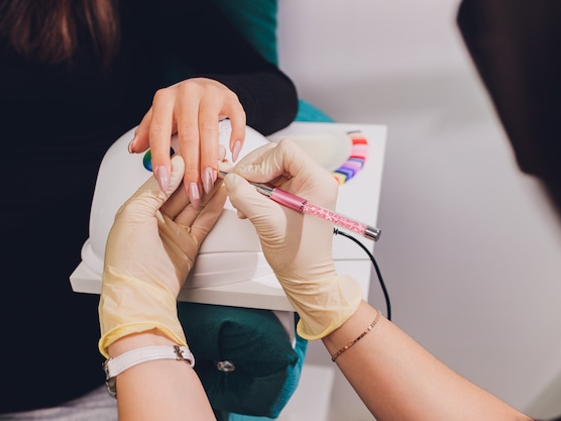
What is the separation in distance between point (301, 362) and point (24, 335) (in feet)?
1.26

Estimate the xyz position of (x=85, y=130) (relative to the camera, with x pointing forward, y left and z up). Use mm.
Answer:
(779, 321, 131)

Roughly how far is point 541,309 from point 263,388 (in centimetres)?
70

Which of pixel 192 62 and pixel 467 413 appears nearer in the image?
pixel 467 413

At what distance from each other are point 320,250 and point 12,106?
1.81 feet

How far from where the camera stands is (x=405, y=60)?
895mm

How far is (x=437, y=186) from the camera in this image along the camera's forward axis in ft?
3.21

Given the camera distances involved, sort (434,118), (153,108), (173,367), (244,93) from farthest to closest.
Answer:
(434,118) > (244,93) > (153,108) > (173,367)

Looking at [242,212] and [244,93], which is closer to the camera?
[242,212]

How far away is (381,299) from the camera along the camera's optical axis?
111 centimetres

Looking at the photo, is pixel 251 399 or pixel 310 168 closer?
pixel 310 168

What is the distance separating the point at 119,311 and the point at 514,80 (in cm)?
74

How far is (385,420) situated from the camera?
1.71ft

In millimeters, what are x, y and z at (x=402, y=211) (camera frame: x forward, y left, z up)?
(1029, -265, -2)

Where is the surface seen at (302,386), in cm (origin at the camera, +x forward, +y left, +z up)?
(108, -5, -40)

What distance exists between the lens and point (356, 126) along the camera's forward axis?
85 centimetres

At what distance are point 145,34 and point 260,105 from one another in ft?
0.78

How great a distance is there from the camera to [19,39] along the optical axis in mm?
746

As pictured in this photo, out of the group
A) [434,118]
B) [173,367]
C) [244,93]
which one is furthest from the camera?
[434,118]

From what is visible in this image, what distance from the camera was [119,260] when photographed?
19.8 inches

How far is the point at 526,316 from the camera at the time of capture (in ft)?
3.35

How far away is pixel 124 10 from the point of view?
2.53 ft

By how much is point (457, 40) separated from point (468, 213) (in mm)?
345
